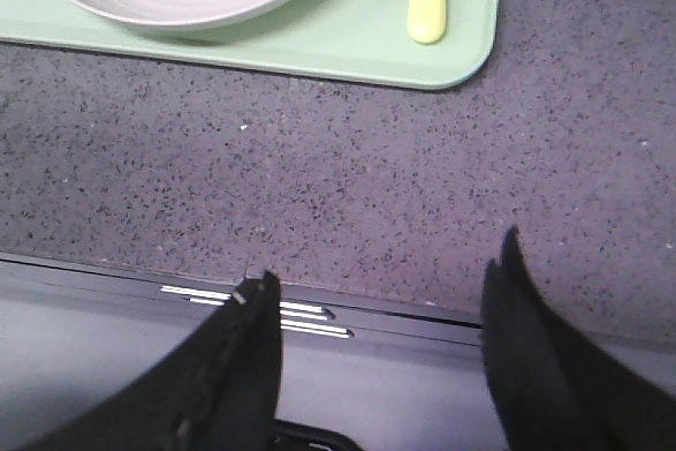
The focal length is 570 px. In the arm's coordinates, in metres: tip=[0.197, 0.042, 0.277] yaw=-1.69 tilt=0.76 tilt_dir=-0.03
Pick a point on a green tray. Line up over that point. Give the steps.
Green tray: pixel (341, 30)
Spot straight below the gripper: (408, 364)
Offset right in the picture ≈ -0.032 m
Offset up in the picture ≈ 0.186 m
Picture right, in the arm's axes = (cos(yaw), sin(yaw)) = (cos(-1.69), sin(-1.69)) = (-0.119, -0.993)
Picture up, in the arm's axes = (-sin(yaw), cos(yaw)) = (0.993, -0.119)
Move = offset right × picture right + offset up × picture up = -0.032 × (-0.119, -0.993) + 0.186 × (0.993, -0.119) = (0.189, 0.010) m
New position = tip + move = (0.197, 0.042) + (0.189, 0.010) = (0.386, 0.052) m
Length of the move = √(0.189² + 0.010²) = 0.189 m
Lined up to begin with (within 0.02 m)? 0.189 ≥ 0.02, so no
